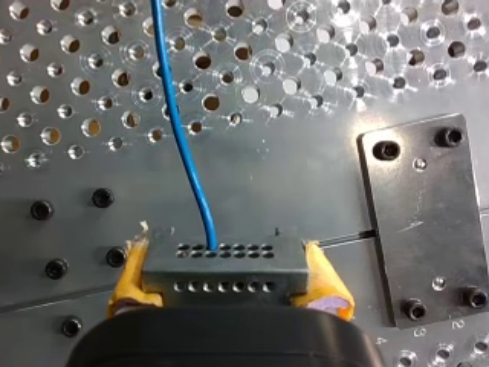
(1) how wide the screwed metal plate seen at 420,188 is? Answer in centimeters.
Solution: 4.9
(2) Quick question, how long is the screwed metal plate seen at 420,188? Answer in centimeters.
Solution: 9.8
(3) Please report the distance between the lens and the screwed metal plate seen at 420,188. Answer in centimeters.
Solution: 22.5
